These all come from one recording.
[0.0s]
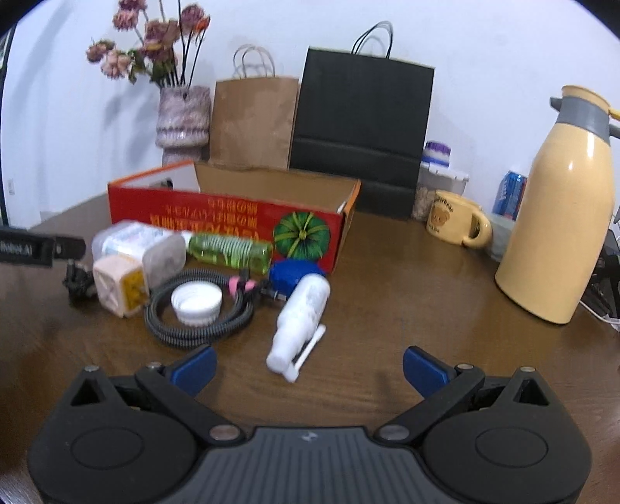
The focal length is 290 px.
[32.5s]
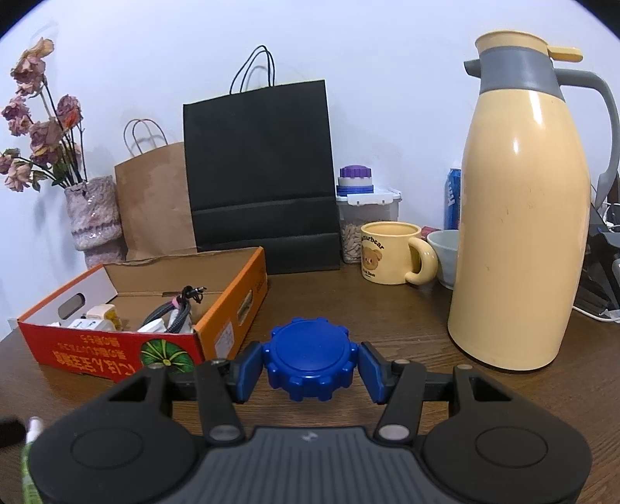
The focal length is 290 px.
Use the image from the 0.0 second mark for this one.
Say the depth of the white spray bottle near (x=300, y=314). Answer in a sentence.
It's roughly 0.201 m from the lens.

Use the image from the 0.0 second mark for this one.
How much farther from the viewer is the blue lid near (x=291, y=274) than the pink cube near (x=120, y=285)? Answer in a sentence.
It's 0.081 m farther away.

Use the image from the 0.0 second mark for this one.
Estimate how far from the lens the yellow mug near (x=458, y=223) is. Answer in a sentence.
Its depth is about 0.459 m.

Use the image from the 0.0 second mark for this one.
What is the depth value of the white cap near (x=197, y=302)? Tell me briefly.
About 0.212 m from the camera.

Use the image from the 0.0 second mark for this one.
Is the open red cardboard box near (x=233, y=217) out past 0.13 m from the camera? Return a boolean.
True

